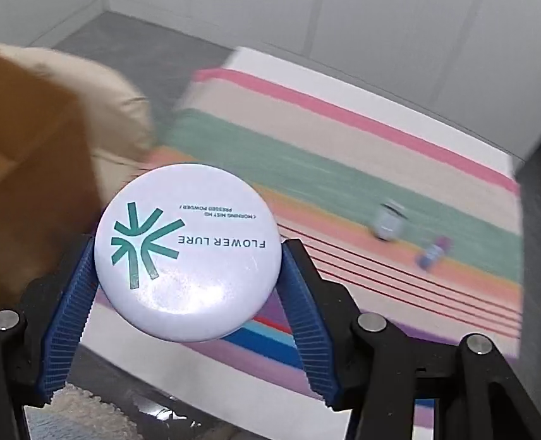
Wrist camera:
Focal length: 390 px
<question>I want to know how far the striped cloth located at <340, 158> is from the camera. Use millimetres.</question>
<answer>Roughly 541 millimetres</answer>
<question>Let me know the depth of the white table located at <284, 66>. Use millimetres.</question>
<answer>Roughly 628 millimetres</answer>
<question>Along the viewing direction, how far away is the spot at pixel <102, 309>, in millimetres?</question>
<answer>Roughly 373 millimetres</answer>
